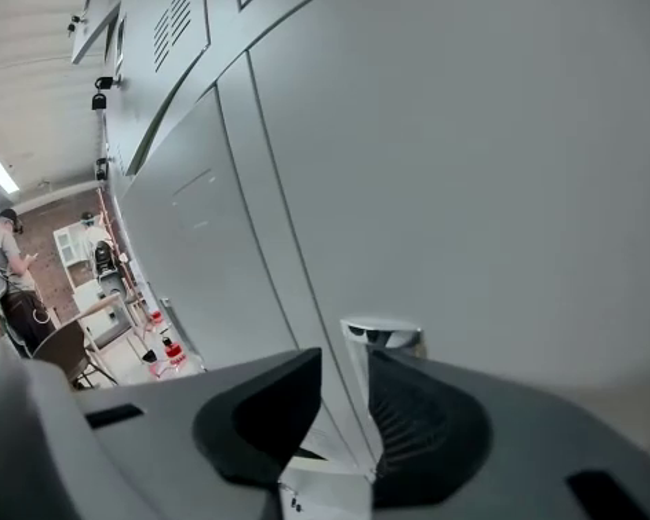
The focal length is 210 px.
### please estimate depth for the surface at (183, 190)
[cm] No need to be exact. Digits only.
14

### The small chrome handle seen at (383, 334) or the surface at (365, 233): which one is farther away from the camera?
small chrome handle seen at (383, 334)

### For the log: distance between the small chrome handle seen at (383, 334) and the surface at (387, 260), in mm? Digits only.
53

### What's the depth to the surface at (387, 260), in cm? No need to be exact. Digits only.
9

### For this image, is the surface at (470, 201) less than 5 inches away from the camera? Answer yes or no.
Yes

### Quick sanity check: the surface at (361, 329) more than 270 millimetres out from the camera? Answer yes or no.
No

